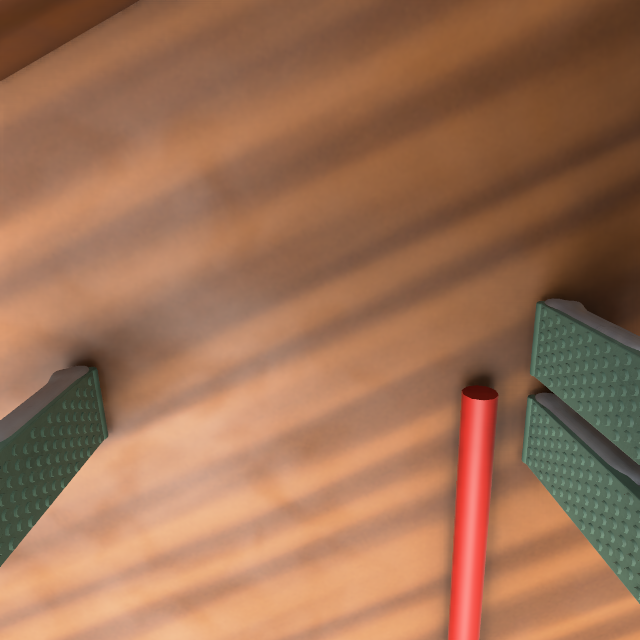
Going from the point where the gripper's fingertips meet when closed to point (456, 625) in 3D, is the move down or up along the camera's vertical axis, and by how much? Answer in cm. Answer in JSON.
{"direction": "down", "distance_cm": 9.1}

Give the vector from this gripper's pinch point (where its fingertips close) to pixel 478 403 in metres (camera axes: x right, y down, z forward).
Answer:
(0.053, 0.001, -0.003)

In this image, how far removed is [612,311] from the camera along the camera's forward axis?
174 millimetres

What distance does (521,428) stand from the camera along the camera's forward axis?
7.34 inches

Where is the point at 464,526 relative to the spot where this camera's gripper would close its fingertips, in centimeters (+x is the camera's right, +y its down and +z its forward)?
(5.3, 4.7, 1.2)

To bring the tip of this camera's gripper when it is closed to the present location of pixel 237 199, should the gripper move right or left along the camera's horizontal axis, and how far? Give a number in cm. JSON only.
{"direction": "left", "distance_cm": 2.5}

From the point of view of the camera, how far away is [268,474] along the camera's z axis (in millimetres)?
189

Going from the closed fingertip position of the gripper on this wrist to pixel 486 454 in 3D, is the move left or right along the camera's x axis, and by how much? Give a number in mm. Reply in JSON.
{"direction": "right", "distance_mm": 57}

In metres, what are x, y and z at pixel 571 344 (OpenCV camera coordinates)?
(0.073, 0.007, 0.151)

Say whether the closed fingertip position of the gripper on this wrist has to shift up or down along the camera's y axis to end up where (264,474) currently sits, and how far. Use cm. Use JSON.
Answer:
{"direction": "down", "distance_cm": 2.9}

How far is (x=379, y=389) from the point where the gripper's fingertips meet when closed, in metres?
0.023

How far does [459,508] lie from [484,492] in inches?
0.47

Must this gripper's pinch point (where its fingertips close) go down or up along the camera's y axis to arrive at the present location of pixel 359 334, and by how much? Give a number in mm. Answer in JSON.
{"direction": "up", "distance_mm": 22}

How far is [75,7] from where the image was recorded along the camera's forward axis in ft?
0.420

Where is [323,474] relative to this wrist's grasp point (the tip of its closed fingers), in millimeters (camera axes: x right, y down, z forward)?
(2, 30, 16)

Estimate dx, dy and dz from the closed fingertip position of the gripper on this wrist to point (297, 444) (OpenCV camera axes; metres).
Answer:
(-0.007, 0.018, 0.012)

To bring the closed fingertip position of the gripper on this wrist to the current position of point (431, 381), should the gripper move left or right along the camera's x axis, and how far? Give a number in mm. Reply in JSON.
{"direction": "right", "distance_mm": 40}

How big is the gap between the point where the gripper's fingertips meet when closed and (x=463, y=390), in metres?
0.050

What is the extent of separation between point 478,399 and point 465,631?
3.83 inches
